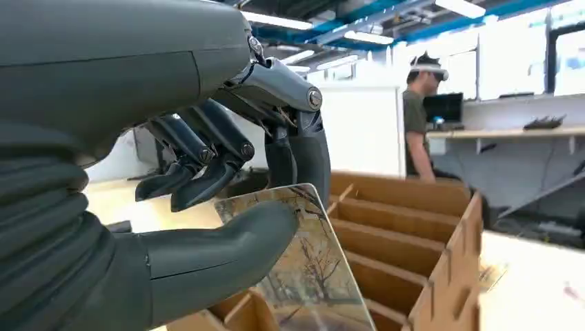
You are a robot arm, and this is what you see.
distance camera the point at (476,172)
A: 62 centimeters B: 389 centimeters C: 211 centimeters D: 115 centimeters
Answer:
C: 211 centimeters
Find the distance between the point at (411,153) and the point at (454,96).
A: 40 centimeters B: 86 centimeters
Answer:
B: 86 centimeters
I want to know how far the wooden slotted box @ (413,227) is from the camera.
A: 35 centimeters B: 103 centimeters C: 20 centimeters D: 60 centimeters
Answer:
C: 20 centimeters
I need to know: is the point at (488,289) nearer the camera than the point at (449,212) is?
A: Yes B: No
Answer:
B: No
